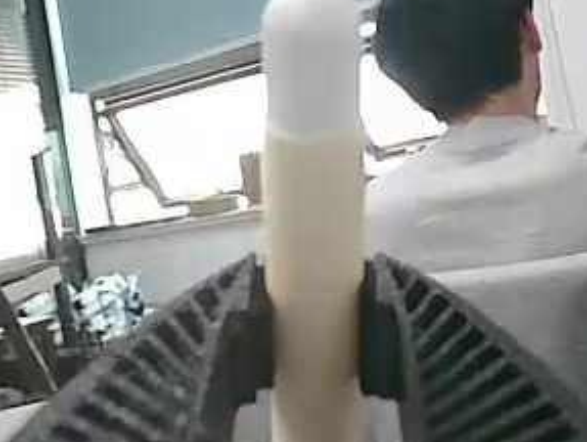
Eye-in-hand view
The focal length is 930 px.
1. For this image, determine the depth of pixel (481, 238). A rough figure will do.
around 69 cm
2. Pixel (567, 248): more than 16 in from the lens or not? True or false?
true
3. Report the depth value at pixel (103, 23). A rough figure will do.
around 289 cm
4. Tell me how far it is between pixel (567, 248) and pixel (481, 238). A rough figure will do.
around 7 cm
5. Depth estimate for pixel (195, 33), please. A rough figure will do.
around 265 cm
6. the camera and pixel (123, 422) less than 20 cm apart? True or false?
true
